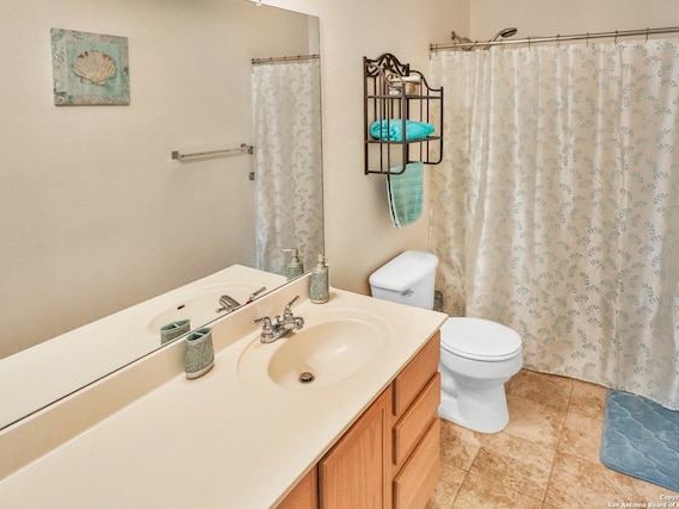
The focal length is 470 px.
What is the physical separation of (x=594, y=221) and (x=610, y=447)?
3.67 feet

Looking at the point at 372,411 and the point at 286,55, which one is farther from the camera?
the point at 286,55

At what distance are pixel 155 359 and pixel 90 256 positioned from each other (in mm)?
308

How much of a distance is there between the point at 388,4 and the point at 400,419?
181 centimetres

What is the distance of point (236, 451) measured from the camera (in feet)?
3.15

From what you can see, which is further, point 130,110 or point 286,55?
point 286,55

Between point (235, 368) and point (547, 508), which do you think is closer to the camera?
point (235, 368)

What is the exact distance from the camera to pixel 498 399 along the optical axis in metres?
2.32

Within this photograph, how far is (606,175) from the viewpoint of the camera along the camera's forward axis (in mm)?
2462

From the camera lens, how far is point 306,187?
70.5 inches

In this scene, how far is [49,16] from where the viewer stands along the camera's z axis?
943 mm

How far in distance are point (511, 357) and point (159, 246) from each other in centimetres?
162

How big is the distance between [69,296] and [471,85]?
7.64 feet

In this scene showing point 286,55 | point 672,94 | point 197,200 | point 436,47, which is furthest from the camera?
point 436,47

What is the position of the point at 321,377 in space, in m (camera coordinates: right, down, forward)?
(-0.06, 0.38, 1.47)

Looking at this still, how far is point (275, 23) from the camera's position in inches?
60.3

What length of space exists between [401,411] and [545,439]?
4.09 ft

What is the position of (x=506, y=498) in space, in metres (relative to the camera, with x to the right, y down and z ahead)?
(0.67, 0.98, 1.91)

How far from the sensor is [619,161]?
2.41 m

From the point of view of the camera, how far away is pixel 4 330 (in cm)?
93

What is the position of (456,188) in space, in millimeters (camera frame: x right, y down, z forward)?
(696, -391, 2824)

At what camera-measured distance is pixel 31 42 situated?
0.92m

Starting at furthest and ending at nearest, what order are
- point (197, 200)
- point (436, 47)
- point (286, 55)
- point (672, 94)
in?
point (436, 47) > point (672, 94) > point (286, 55) > point (197, 200)
